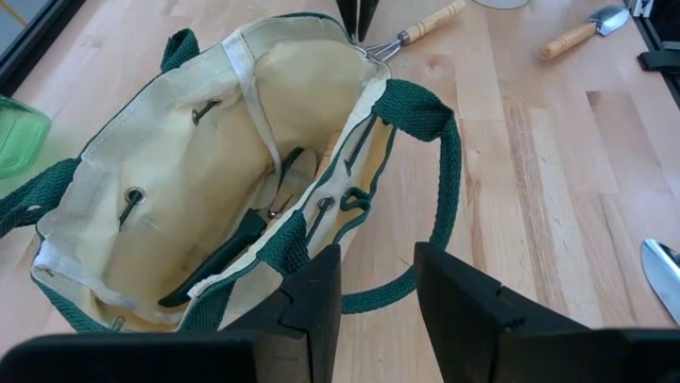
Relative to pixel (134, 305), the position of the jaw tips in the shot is higher.
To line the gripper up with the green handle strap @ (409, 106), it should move 2cm to the right and 4cm up.
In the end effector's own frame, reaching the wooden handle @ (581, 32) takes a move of 27cm to the right, 10cm up and 34cm forward.
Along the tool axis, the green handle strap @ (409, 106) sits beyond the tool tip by 9cm.
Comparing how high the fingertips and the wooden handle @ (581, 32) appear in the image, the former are lower.
